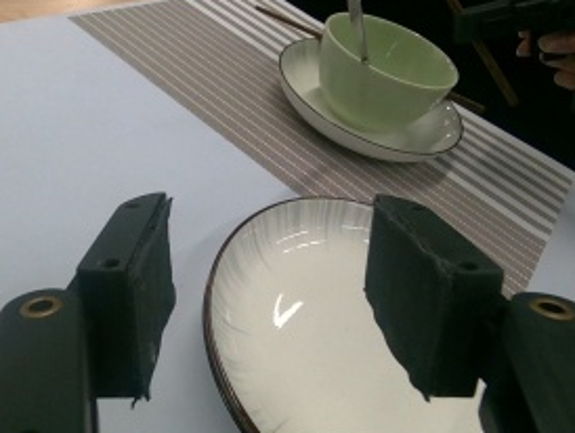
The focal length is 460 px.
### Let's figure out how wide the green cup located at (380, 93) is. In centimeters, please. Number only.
10

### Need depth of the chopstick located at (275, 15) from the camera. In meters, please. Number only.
0.54

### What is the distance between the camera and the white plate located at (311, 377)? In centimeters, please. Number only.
23

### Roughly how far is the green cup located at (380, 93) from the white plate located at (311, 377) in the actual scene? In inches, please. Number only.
9

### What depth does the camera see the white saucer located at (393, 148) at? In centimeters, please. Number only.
36

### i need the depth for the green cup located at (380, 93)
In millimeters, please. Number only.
361

